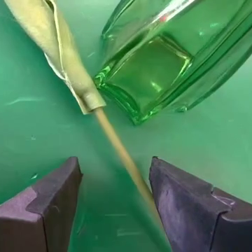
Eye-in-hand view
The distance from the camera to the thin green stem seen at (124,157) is 115 mm.
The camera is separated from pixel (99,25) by 130 mm.
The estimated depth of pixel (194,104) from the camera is 133 mm.
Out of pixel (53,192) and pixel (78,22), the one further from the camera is pixel (78,22).
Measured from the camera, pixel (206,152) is 135 mm away.
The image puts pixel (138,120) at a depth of 121 mm.
